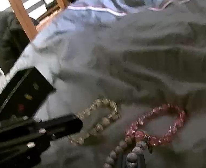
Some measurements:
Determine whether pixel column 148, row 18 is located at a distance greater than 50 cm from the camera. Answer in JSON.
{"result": false}
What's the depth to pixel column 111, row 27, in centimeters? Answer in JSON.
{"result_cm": 42.6}
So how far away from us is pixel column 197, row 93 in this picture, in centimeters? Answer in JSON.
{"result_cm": 15.2}
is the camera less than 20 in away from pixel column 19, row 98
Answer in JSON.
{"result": true}
